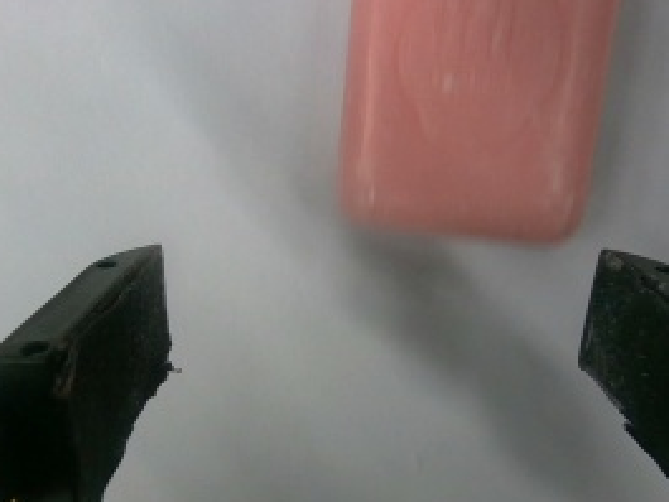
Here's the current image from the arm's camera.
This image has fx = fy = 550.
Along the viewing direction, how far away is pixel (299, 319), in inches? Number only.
6.1
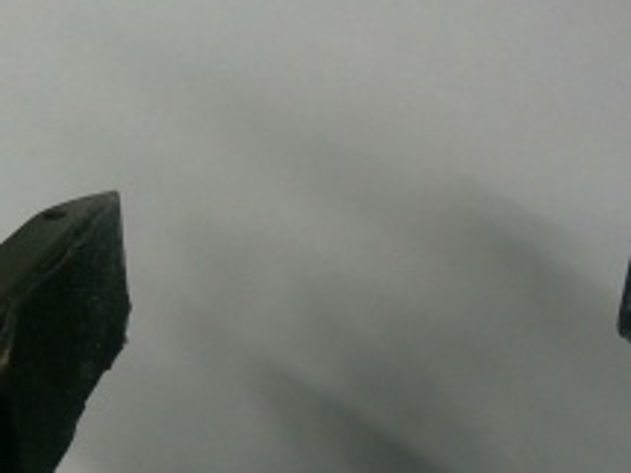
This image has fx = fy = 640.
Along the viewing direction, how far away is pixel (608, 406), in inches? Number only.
5.7
